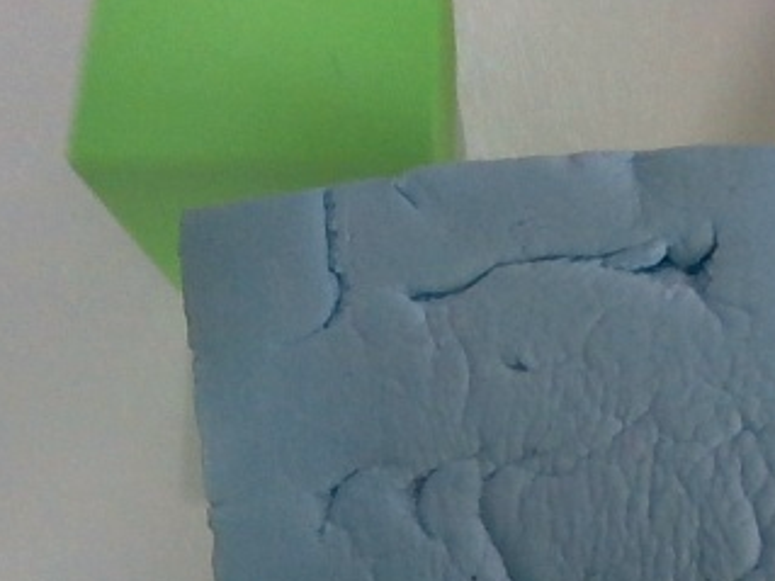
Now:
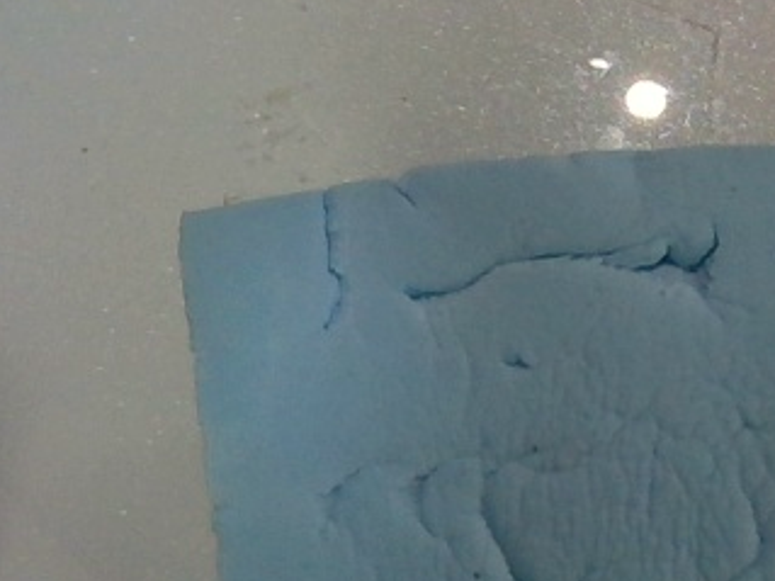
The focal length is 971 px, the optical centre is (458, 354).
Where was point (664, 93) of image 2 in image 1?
out of view
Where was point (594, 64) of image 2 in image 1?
out of view
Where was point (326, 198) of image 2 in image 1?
moved
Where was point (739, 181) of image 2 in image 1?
moved
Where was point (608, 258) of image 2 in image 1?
moved
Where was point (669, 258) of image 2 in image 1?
moved
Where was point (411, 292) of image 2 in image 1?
moved
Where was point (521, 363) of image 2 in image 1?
moved
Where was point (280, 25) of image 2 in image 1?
out of view
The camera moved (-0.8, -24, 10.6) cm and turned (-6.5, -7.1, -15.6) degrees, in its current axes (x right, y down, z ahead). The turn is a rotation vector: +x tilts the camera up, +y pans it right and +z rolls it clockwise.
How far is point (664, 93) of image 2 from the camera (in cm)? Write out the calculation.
In image 1: out of view, so can't triangulate
Depth by eye ~ 15.5 cm
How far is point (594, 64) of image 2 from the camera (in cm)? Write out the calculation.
In image 1: out of view, so can't triangulate
Depth by eye ~ 15.8 cm
